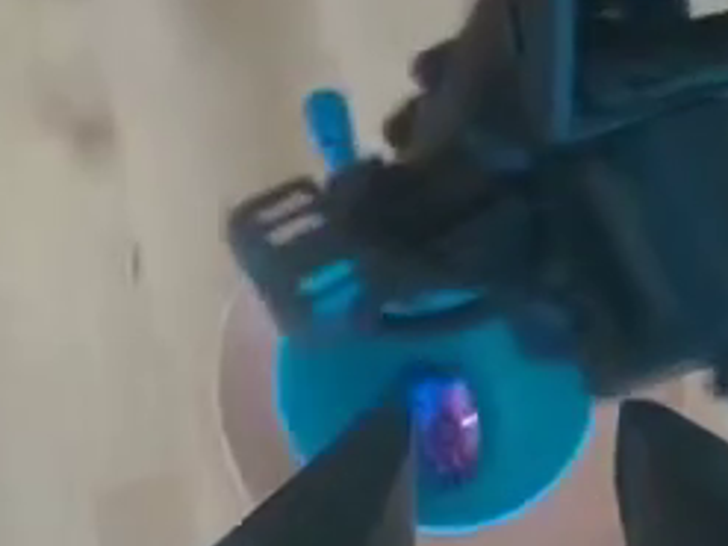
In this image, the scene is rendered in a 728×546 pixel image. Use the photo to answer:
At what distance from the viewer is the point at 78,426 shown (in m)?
0.506

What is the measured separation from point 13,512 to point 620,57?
388mm

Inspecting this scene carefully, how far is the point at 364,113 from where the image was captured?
602 mm

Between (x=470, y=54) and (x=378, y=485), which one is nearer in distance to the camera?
(x=378, y=485)

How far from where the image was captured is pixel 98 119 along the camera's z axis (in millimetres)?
589

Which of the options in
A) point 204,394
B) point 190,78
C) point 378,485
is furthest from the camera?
point 190,78

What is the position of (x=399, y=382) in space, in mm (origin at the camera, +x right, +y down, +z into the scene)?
(19, 57, 494)

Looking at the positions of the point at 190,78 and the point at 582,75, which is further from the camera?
the point at 190,78

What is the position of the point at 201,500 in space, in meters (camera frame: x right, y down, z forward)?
(-0.082, 0.116, 0.494)

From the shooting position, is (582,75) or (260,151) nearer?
(582,75)

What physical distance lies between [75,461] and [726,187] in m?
0.373

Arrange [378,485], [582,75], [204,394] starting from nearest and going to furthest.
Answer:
[378,485] → [582,75] → [204,394]

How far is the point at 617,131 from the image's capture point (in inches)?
9.67

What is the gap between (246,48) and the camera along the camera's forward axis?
0.619 metres

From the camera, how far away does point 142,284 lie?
1.784ft

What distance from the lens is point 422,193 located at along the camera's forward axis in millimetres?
324

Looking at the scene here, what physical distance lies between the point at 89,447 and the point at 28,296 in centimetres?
9.4

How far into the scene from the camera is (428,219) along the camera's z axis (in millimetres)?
319

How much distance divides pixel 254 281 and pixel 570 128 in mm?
141

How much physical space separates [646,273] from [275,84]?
1.329 ft

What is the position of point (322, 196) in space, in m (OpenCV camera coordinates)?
(-0.014, -0.027, 0.343)

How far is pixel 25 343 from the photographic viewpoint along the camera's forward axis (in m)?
0.525

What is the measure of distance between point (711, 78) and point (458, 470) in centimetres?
27.2
